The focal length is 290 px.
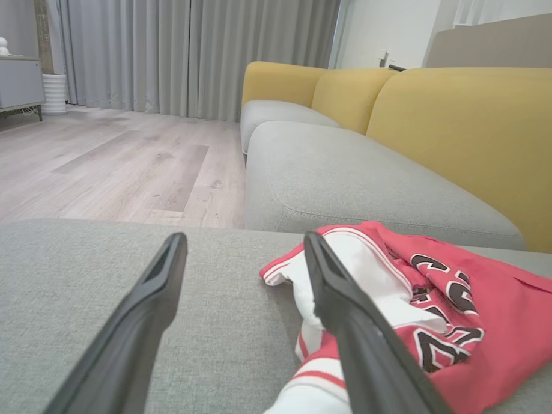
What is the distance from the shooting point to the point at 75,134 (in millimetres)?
2014

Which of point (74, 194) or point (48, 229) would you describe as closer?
point (48, 229)

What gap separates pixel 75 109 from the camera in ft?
9.588

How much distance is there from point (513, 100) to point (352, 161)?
0.434 m

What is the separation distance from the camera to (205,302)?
233 millimetres

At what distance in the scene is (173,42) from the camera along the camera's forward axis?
10.143ft

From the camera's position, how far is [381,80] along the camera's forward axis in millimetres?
1582

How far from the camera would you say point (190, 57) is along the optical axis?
317.5cm

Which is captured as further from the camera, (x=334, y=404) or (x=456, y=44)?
(x=456, y=44)

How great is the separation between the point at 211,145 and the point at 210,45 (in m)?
1.547

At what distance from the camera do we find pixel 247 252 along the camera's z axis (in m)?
0.321

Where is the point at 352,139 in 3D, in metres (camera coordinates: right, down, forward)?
(0.302, -0.268, 1.220)

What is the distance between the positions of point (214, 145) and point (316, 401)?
227.1 cm

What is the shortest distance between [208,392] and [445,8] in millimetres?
2049

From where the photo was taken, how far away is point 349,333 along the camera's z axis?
0.073 meters

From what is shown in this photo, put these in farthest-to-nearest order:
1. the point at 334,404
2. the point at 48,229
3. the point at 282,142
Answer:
the point at 282,142
the point at 48,229
the point at 334,404

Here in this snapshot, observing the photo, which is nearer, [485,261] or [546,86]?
[485,261]

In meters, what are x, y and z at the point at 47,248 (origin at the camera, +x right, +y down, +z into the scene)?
(-0.239, 0.043, 0.277)

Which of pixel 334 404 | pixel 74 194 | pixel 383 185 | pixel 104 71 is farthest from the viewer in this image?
pixel 104 71

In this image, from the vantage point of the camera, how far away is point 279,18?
3.167m

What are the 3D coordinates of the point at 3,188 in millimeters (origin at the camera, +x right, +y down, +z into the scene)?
(-1159, -83, 1105)

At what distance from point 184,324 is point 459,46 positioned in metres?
1.770

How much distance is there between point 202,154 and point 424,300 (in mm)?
1903
